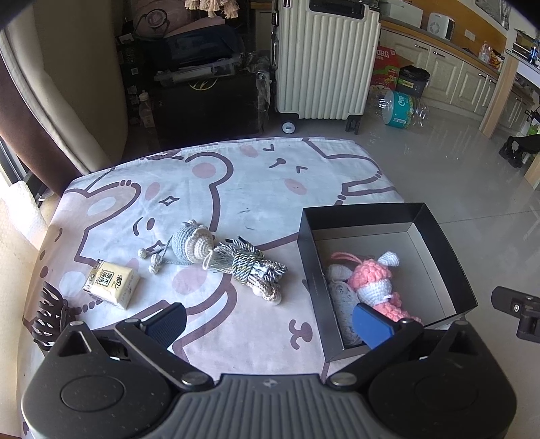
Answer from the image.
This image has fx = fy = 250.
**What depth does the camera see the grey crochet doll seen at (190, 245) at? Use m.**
0.299 m

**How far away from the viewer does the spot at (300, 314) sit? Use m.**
0.296 m

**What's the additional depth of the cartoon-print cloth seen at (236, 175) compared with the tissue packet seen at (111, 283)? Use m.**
0.164 m

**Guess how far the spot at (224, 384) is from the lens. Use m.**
0.058 m

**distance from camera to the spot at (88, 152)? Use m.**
0.426 m

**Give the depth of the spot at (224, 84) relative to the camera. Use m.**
0.645 m

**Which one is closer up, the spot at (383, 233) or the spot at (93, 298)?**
the spot at (93, 298)

